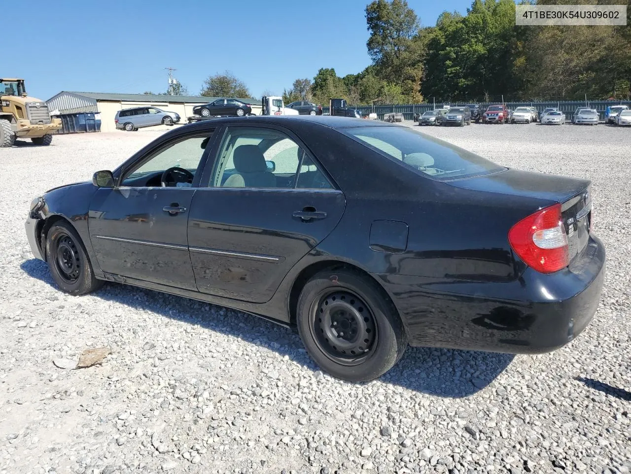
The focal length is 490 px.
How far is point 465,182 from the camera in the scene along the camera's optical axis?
2881mm

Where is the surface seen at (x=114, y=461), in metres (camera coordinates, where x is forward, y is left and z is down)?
(2.47, 1.01, 1.13)

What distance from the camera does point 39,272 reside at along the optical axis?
18.2ft

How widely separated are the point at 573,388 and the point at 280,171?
2305 mm

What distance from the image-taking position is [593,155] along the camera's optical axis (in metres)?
15.9

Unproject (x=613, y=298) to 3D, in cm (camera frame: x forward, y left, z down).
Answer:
(417, -252, 52)

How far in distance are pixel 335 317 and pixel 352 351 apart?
234mm

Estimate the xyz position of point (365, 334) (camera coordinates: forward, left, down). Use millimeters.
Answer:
(2982, -300, 586)

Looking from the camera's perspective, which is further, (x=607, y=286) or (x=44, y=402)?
(x=607, y=286)

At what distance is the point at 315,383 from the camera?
3131 mm

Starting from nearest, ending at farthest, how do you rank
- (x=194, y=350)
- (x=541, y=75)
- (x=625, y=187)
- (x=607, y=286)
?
1. (x=194, y=350)
2. (x=607, y=286)
3. (x=625, y=187)
4. (x=541, y=75)

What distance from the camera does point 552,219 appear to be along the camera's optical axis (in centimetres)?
253

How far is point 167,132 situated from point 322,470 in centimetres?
287

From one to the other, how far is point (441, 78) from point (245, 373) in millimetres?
82773

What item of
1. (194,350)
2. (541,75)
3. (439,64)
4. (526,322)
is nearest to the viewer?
(526,322)

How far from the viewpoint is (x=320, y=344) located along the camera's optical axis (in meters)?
3.19

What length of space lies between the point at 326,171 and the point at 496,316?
4.36 ft

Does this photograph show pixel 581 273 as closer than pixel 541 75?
Yes

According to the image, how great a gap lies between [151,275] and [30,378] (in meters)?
1.10

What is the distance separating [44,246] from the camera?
16.1 ft

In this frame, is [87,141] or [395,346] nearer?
[395,346]

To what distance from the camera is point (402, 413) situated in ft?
9.15

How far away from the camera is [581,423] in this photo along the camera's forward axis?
2.60 m
